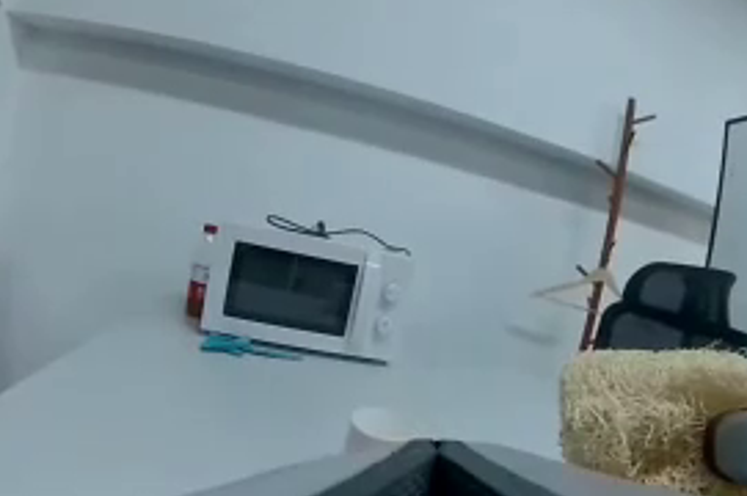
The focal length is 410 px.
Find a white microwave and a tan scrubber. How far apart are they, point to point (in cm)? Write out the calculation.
White microwave: at (279, 287), depth ≈ 84.1 cm
Tan scrubber: at (635, 411), depth ≈ 12.7 cm
Difference in the image plane ≈ 38.7 cm
Depth difference = 84.1 − 12.7 = 71.4 cm
Straight-line distance = √(difference in the image plane² + depth difference²) = √(38.7² + 71.4²) = 81.2 cm
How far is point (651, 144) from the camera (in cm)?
150.1
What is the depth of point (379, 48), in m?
1.201
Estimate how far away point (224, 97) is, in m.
1.215
